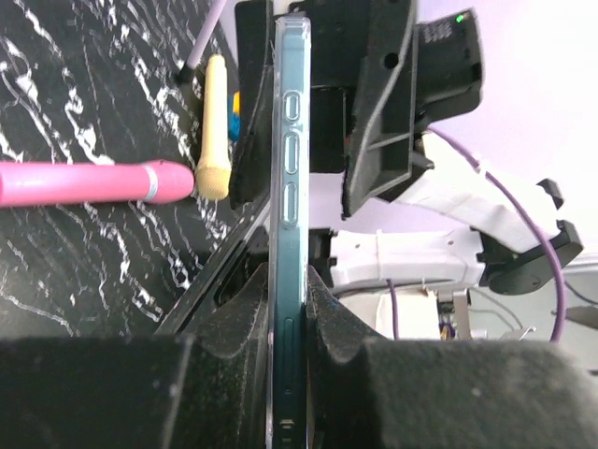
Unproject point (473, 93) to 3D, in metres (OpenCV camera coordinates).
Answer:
(0.135, -0.100, 0.270)

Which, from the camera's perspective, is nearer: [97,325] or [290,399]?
[290,399]

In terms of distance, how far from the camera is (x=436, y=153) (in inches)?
13.72

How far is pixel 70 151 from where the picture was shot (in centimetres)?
32.7

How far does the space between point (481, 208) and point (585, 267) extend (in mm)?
518

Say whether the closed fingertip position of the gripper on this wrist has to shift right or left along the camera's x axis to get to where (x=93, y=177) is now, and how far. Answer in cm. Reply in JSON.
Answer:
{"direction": "left", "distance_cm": 16.7}

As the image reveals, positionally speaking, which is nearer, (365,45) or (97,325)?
(365,45)

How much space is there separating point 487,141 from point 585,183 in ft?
0.65

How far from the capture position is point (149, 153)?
1.382ft

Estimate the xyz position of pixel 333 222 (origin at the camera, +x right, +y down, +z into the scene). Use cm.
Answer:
(9.4, -1.3, 84.7)

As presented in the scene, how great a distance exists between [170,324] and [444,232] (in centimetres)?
36.5

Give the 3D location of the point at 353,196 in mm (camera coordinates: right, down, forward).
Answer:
(27, -13, 158)

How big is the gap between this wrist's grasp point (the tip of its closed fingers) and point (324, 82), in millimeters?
121

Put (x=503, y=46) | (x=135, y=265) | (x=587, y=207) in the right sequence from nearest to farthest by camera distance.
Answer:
1. (x=135, y=265)
2. (x=503, y=46)
3. (x=587, y=207)

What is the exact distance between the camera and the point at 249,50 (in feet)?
0.66

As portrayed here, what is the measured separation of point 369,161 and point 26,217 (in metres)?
0.27

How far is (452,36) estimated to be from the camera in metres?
0.25

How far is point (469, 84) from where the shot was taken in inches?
10.15

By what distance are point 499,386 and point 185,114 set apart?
1.716ft

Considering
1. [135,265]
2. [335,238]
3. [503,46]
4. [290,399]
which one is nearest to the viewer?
[290,399]

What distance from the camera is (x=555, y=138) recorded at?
2.068 feet

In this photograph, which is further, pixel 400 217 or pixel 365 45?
pixel 400 217

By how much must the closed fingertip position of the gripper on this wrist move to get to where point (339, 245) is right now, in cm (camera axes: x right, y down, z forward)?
(6.7, 0.7, 35.8)

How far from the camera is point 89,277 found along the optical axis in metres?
0.32

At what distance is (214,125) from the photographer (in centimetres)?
50.6

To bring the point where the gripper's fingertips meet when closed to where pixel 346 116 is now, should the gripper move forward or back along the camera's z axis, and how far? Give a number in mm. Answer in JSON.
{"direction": "forward", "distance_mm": 67}

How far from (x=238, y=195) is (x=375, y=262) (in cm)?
35.3
